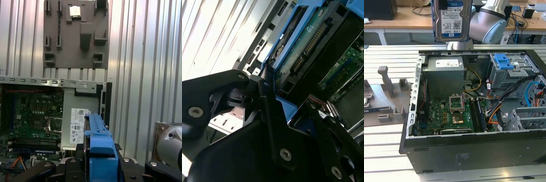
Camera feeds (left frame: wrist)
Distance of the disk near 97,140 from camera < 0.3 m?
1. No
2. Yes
2

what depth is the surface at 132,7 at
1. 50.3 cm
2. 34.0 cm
1

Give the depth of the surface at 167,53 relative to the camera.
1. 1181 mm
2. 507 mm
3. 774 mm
2

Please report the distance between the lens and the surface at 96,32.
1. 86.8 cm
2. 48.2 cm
2

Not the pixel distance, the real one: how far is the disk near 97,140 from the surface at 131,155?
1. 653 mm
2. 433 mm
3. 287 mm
2

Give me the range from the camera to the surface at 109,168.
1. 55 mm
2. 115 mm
2

